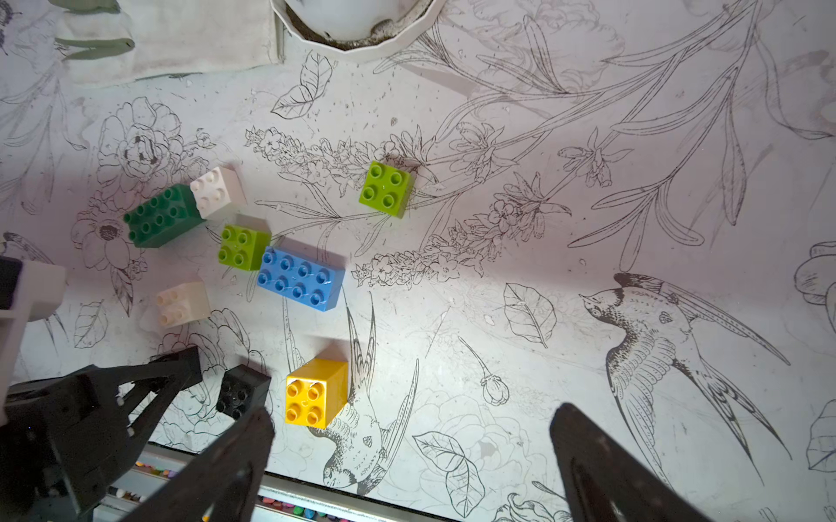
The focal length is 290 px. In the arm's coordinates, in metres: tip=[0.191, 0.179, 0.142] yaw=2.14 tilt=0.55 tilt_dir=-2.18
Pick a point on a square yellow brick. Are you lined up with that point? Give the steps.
Square yellow brick: at (318, 383)
Where the gripper would land: (452, 333)
Error right in the picture ~ -0.090 m
Error up in the picture ~ -0.030 m
Picture right, in the arm's axes = (cos(yaw), sin(yaw)) = (cos(2.14), sin(2.14)) = (-0.539, 0.842)
Picture up, in the arm's axes = (-sin(yaw), cos(yaw)) = (-0.842, -0.539)
Move = error right * picture right + error up * picture up = -0.090 * (-0.539, 0.842) + (-0.030) * (-0.842, -0.539) = (0.074, -0.060) m
Goal = tip + move = (0.191, 0.179) + (0.074, -0.060) = (0.265, 0.119) m
Length of the move = sqrt(0.074**2 + (-0.060)**2) = 0.095 m
Lined up (within 0.02 m)? 0.095 >= 0.02, so no
